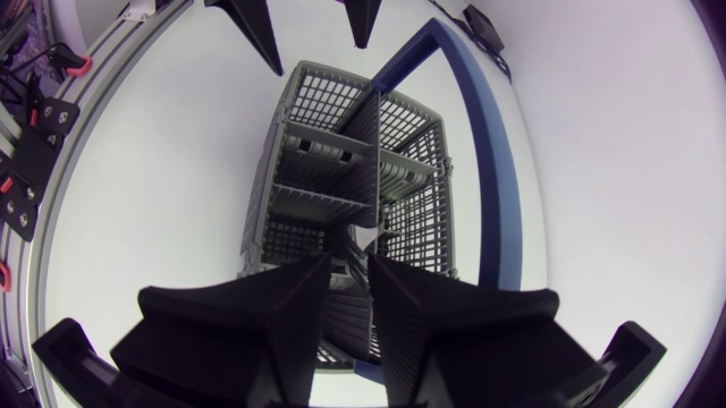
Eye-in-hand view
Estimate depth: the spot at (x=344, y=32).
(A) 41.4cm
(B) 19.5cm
A

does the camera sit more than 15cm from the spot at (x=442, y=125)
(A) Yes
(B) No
A

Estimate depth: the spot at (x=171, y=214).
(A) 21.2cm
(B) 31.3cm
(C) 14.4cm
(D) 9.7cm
A

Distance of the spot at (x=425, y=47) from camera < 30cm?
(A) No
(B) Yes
B

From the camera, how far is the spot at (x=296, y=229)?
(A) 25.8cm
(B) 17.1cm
A

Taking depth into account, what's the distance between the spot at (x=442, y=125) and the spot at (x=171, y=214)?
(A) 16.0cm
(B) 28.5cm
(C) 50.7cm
B

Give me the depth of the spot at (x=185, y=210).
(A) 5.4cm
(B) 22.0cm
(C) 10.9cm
B

